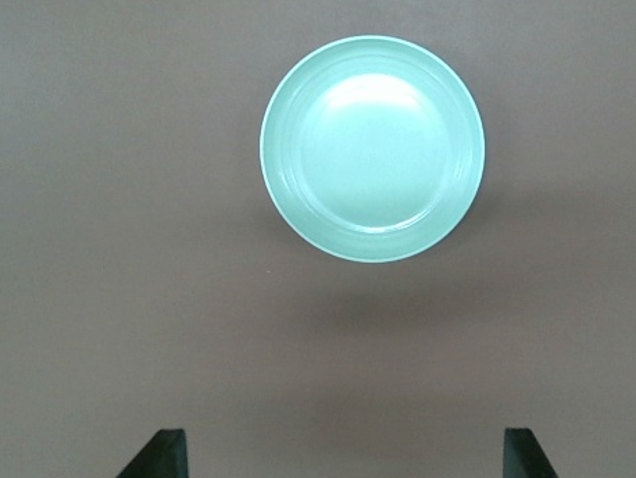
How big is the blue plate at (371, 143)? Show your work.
Real size ~ 19.6 cm
Edges: (372, 36), (372, 261)
Size in pixels = 261 - 36 = 225 px
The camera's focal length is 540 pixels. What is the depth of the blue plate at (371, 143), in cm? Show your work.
Depth = focal length * real size / size in pixels = 540 * 19.6 / 225 = 47.0 cm
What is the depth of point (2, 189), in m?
0.520
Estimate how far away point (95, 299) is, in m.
0.543
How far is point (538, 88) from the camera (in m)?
0.477
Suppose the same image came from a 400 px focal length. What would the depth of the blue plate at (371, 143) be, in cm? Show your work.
Depth = focal length * real size / size in pixels = 400 * 19.6 / 225 = 34.8 cm
